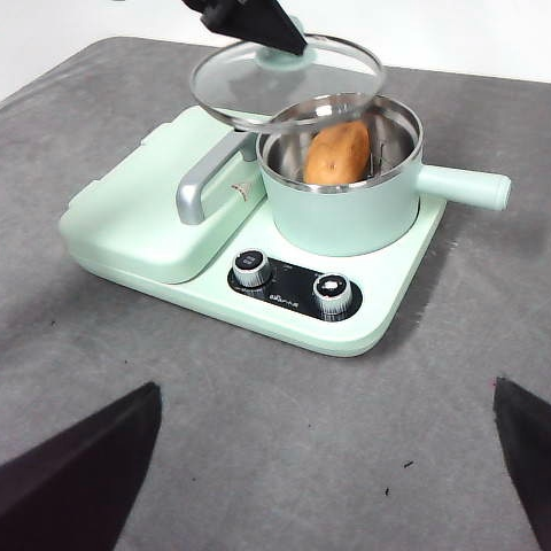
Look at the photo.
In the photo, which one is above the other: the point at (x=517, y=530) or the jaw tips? The jaw tips
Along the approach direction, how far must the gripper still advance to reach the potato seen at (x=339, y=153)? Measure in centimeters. 37.5 cm
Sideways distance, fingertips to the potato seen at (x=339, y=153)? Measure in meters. Right 0.011 m
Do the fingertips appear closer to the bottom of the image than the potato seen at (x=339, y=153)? Yes
